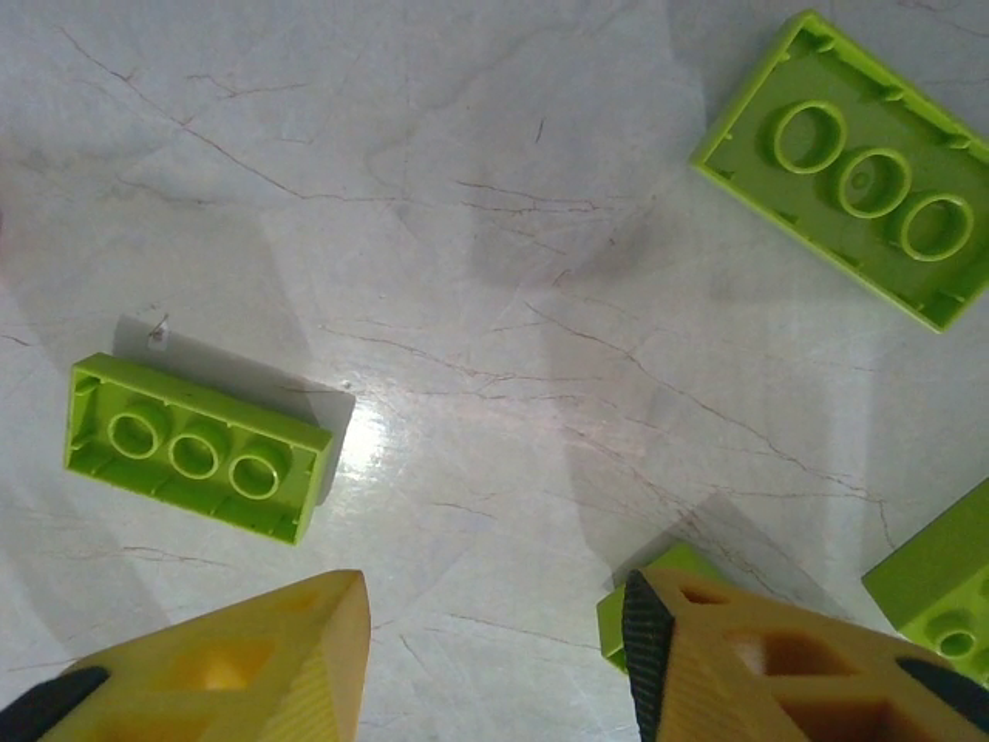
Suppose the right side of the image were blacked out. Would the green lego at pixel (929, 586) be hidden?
yes

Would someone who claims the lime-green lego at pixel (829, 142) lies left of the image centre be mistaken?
yes

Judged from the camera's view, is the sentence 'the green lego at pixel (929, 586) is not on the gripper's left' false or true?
true

